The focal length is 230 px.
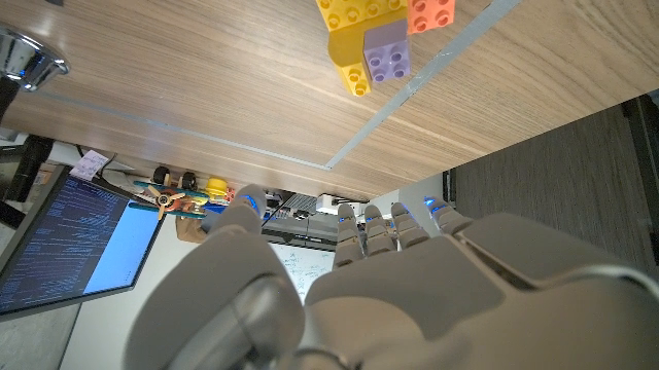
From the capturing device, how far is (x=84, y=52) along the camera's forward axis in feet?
0.966

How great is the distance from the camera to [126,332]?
1816mm

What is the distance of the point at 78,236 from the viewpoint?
69.7 cm

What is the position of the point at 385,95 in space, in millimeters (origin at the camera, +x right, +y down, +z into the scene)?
(71, -121, 296)

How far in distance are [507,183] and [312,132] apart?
1545mm

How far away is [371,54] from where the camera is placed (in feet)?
0.568

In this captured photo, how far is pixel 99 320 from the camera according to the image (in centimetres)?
178.1

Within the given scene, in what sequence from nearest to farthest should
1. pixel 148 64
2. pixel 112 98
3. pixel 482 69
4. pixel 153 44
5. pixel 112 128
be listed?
pixel 482 69 < pixel 153 44 < pixel 148 64 < pixel 112 98 < pixel 112 128

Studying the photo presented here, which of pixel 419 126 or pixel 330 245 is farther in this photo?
pixel 330 245

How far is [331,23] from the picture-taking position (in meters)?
0.182

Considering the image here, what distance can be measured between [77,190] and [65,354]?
194.8 cm

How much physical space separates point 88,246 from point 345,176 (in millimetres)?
866

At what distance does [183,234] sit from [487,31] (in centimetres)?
198.6

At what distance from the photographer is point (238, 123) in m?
0.411

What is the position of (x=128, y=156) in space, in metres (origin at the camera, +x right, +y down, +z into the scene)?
(-0.623, -0.113, 0.703)

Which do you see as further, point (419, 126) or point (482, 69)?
point (419, 126)

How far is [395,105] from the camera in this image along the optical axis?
0.313 metres

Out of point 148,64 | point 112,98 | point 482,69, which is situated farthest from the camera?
point 112,98

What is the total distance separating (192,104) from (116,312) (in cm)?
229.5

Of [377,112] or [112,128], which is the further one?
[112,128]

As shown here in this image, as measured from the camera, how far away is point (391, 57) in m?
0.169

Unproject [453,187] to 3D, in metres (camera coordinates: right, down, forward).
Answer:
(0.993, -0.066, 1.843)

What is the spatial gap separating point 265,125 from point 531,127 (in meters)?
0.411
